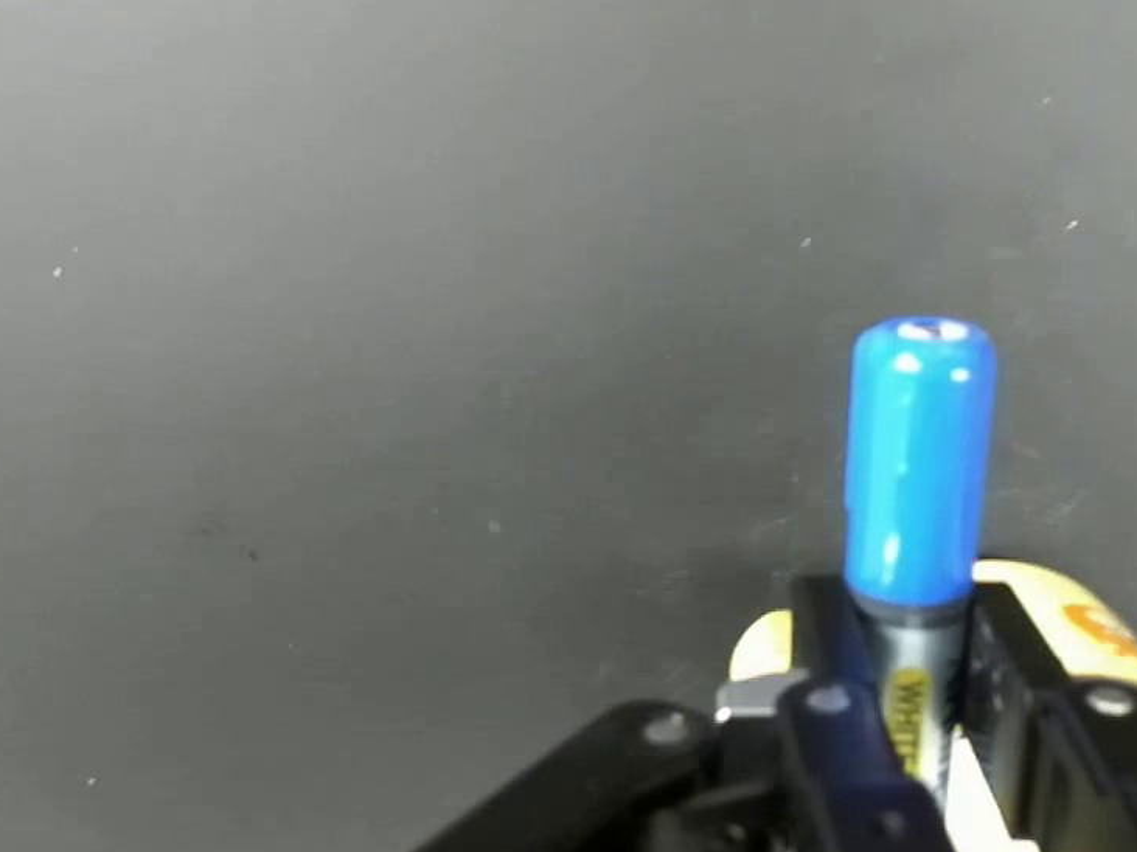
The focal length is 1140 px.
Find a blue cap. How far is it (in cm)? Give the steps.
Location: (923, 359)
Edges: (907, 606), (927, 317)
Size in pixels = √((927 − 907)² + (606 − 317)²) = 290 px
Physical size ≈ 4.0 cm
Depth = focal length × physical size / size in pixels = 1140 × 4.0 / 290 = 15.7 cm
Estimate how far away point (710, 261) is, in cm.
27.9
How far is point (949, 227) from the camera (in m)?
0.28
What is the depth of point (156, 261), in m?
0.27
